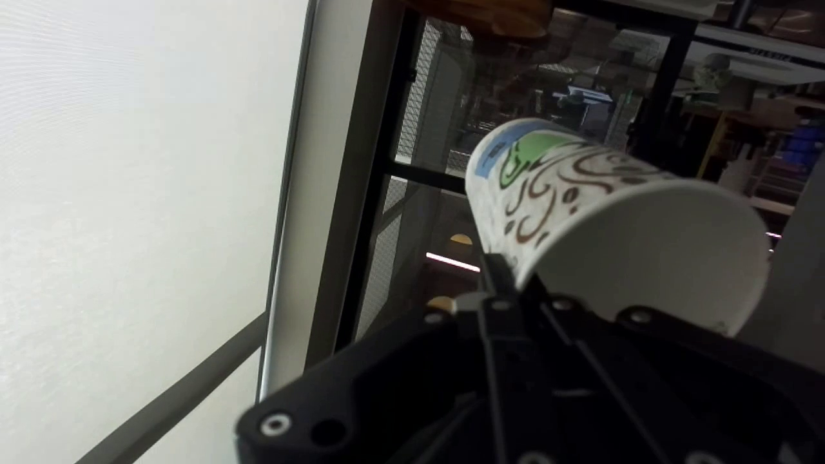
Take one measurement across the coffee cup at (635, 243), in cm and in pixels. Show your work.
Real size ≈ 12.3 cm
Opposite edges: (465, 179), (763, 292)
Apparent size = √((763 − 465)² + (292 − 179)²) = 319 px
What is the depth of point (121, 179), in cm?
59.5
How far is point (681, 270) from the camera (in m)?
0.18
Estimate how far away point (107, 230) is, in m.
0.59
